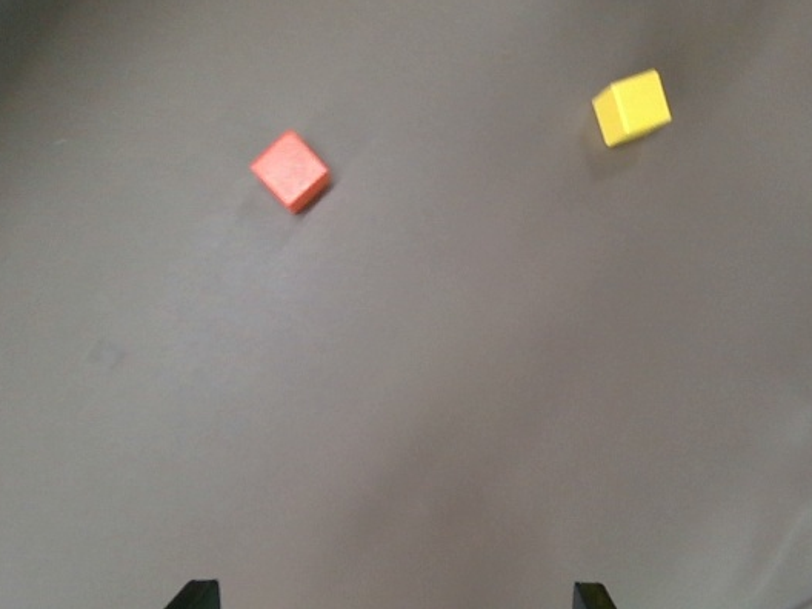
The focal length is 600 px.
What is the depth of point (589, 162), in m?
0.623
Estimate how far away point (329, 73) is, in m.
0.570
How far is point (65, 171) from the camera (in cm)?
54.0
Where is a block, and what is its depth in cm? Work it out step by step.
Position in the image: (632, 105)
Edges: (622, 81), (641, 136)
Size in the image = √((641 − 622)² + (136 − 81)²) = 58 px
Real size ≈ 5.5 cm
Distance = focal length × real size / size in the image = 600 × 5.5 / 58 = 56.9 cm
